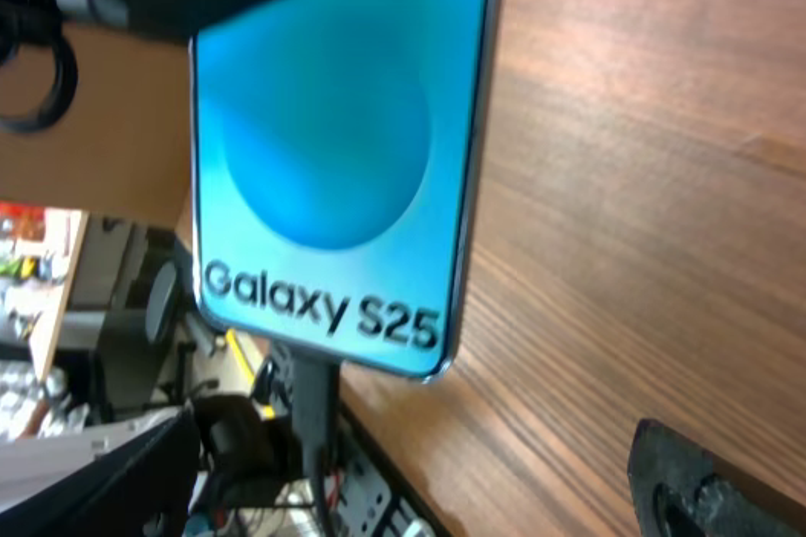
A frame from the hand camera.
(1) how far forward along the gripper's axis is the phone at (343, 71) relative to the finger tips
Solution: About 37 mm.
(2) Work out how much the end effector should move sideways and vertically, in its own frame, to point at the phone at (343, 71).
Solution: Move 15 mm left and 64 mm up.
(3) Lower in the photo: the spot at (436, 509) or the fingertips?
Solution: In the photo, the spot at (436, 509) appears lower than the fingertips.
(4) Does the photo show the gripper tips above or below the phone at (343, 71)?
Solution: The gripper tips appear below the phone at (343, 71) in the photo.
